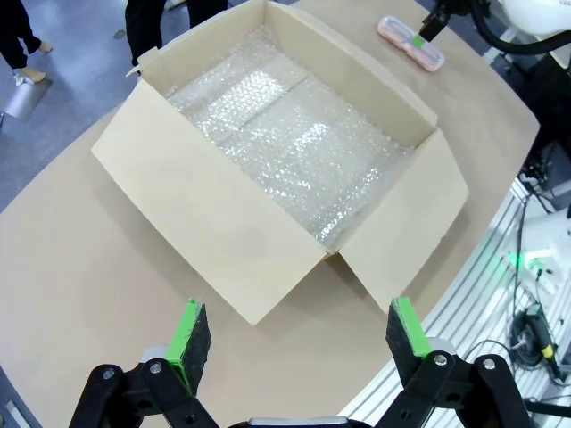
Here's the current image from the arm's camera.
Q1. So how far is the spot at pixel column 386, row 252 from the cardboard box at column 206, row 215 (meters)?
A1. 0.223 m

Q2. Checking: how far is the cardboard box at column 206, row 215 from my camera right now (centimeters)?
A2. 37.7 cm

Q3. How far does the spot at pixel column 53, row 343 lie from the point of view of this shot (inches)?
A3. 14.4 in

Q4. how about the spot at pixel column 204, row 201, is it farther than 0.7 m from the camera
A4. no

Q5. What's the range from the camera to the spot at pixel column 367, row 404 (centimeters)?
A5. 53.2 cm

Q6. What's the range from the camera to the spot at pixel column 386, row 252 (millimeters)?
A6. 382 mm

